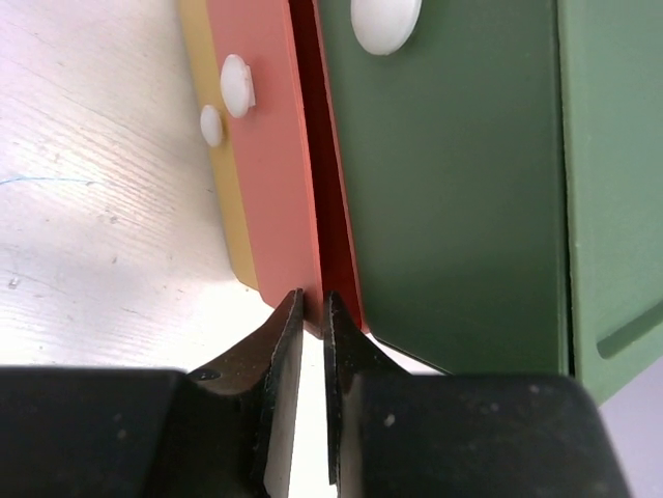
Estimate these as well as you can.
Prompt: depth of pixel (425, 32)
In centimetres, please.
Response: 10.5 centimetres

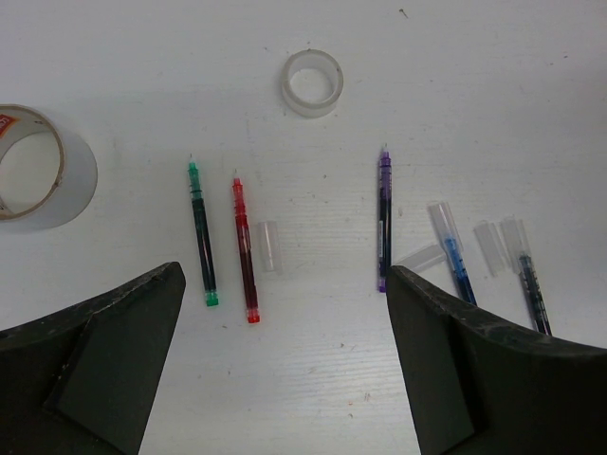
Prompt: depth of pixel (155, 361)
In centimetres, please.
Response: 12.4 centimetres

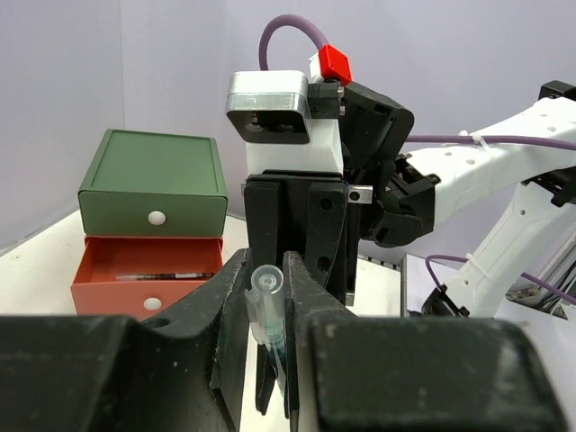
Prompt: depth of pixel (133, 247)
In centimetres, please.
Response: 56.1 centimetres

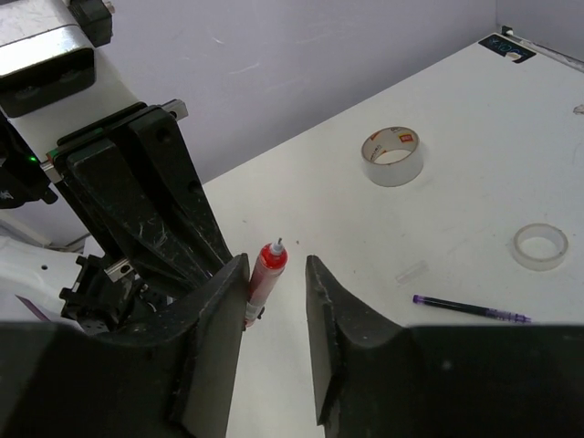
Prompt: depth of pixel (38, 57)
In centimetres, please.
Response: 13.7 centimetres

